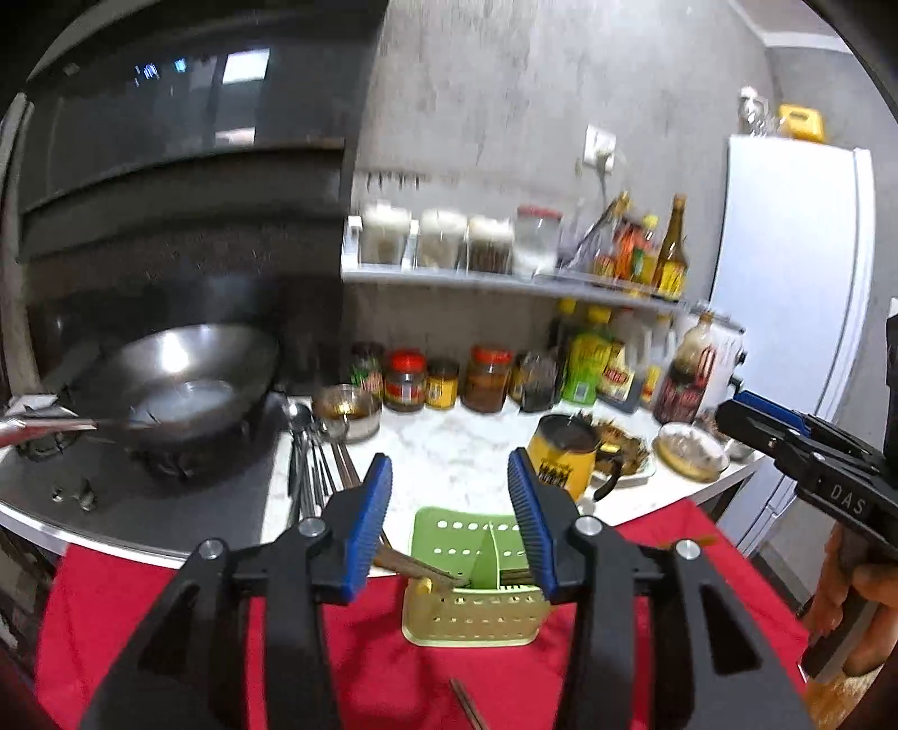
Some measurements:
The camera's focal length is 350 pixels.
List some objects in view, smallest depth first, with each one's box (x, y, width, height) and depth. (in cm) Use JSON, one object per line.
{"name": "green plastic utensil basket", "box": [402, 507, 148, 140], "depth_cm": 30.3}
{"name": "yellow mug", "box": [526, 414, 72, 87], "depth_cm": 40.7}
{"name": "wooden chopstick", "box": [331, 441, 61, 107], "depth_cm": 49.0}
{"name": "plate of food", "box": [580, 413, 76, 73], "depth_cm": 55.6}
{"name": "plate of food", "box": [654, 423, 76, 59], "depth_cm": 57.8}
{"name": "metal spoon", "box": [285, 400, 29, 128], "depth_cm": 58.3}
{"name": "brown glass bottle", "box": [652, 195, 36, 105], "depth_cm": 65.5}
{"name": "red lid jar", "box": [384, 350, 43, 62], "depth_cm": 66.1}
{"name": "red lid jar", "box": [461, 345, 53, 68], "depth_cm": 68.7}
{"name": "soy sauce bottle", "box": [653, 312, 63, 113], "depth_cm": 69.3}
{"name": "green detergent bottle", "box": [562, 306, 51, 100], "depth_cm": 75.7}

